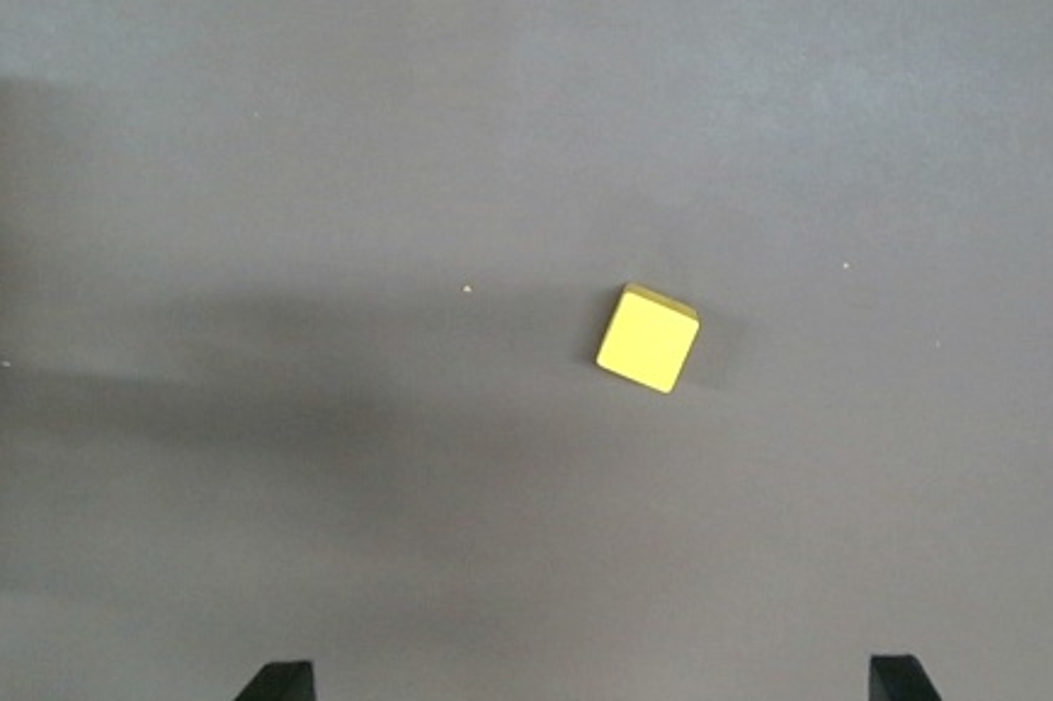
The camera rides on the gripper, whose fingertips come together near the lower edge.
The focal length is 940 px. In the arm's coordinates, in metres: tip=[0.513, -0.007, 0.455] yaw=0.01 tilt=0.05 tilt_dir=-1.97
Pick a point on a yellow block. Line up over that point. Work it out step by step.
Yellow block: at (646, 343)
Where the gripper would land: (645, 322)
Offset right in the picture ≈ 0.000 m
Offset up in the picture ≈ -0.013 m
Picture right, in the arm's axes = (cos(yaw), sin(yaw)) = (cos(0.01), sin(0.01)) = (1.000, 0.010)
Picture up, in the arm's axes = (-sin(yaw), cos(yaw)) = (-0.010, 1.000)
Move = offset right × picture right + offset up × picture up = 0.000 × (1.000, 0.010) + (-0.013) × (-0.010, 1.000) = (0.000, -0.013) m
Target = tip + move = (0.513, -0.007) + (0.000, -0.013) = (0.513, -0.020) m
Distance to move = √(0.000² + (-0.013)²) = 0.013 m
Lined up before moving (within 0.02 m)? 0.013 < 0.02, so yes
